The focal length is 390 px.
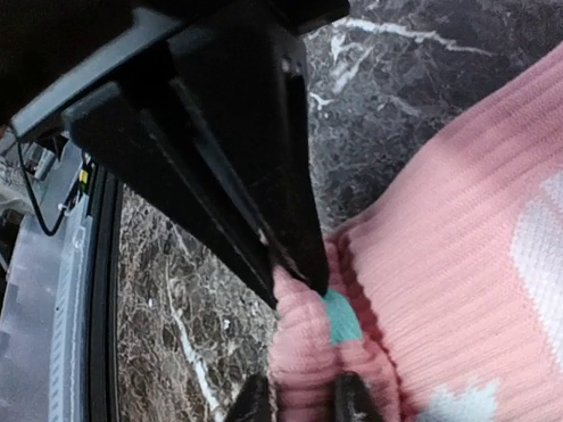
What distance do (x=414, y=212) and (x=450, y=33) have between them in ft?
0.277

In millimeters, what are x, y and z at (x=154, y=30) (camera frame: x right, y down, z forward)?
(-25, -34, 66)

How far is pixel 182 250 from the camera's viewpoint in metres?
0.202

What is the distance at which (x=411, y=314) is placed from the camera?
0.300 feet

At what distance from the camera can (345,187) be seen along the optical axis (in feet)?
0.461

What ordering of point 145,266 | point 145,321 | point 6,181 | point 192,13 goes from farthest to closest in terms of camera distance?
point 6,181, point 145,266, point 145,321, point 192,13

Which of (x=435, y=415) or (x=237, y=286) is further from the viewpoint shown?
(x=237, y=286)

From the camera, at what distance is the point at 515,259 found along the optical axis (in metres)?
0.074

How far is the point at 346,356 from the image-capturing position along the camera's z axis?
0.297ft

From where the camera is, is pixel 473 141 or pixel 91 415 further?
pixel 91 415

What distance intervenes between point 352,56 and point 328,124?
0.128 feet

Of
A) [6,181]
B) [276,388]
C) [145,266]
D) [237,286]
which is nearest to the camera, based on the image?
[276,388]

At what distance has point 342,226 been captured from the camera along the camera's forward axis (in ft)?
0.410

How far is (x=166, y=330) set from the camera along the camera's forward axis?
0.599ft

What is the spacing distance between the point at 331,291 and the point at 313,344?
2.0 cm

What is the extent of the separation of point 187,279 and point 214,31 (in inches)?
5.67

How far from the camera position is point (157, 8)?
0.065 meters

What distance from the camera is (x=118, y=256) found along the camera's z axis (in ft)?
0.863

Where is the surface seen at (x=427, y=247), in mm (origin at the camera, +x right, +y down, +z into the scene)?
(37, 9, 93)

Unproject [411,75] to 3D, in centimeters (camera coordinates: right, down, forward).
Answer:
(5.0, -5.3, 14.0)

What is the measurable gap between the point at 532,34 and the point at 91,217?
1.201 ft

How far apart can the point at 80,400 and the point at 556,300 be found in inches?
10.59

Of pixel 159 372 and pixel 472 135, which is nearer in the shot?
pixel 472 135
